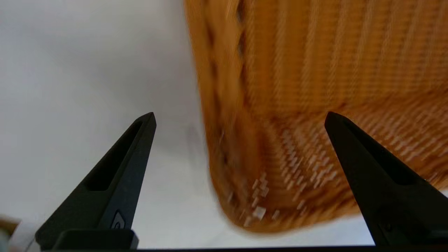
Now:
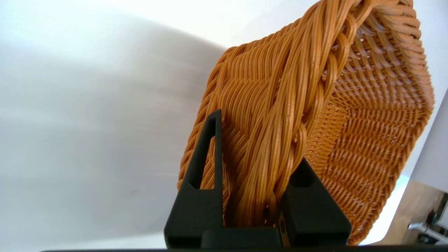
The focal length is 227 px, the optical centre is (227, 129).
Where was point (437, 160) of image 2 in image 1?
out of view
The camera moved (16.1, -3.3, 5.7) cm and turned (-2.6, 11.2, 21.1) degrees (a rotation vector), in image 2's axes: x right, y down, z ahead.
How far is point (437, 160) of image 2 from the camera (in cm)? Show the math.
Match in image 1: out of view, so can't triangulate
Depth by eye ≈ 66.9 cm
